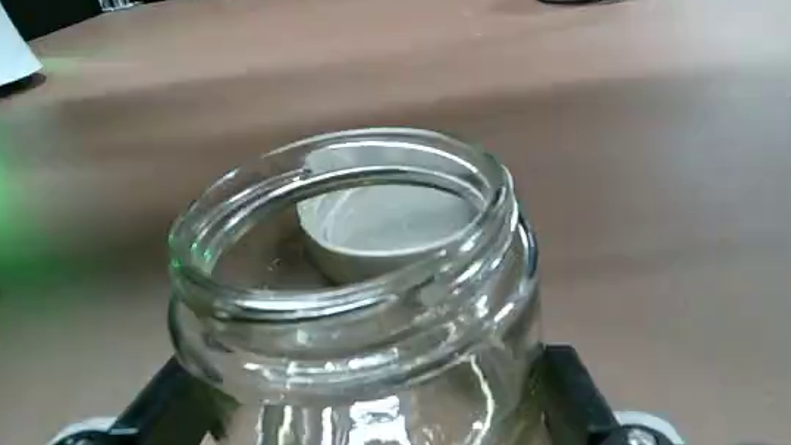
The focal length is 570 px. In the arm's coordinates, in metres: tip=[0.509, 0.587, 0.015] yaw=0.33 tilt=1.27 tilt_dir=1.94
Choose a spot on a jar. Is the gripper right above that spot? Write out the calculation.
Jar: at (379, 388)
Going straight down, the gripper lands at: (381, 354)
Error right in the image ≈ 0.006 m
Error up in the image ≈ -0.038 m
Image right, in the arm's axes = (cos(yaw), sin(yaw)) = (cos(0.33), sin(0.33)) = (0.946, 0.324)
Image up, in the arm's axes = (-sin(yaw), cos(yaw)) = (-0.324, 0.946)
Move = error right * image right + error up * image up = 0.006 * (0.946, 0.324) + (-0.038) * (-0.324, 0.946) = (0.018, -0.034) m
New position = tip + move = (0.509, 0.587) + (0.018, -0.034) = (0.527, 0.553) m
Length of the move = sqrt(0.018^2 + (-0.034)^2) = 0.038 m
Lined up (within 0.02 m)? 0.038 >= 0.02, so no
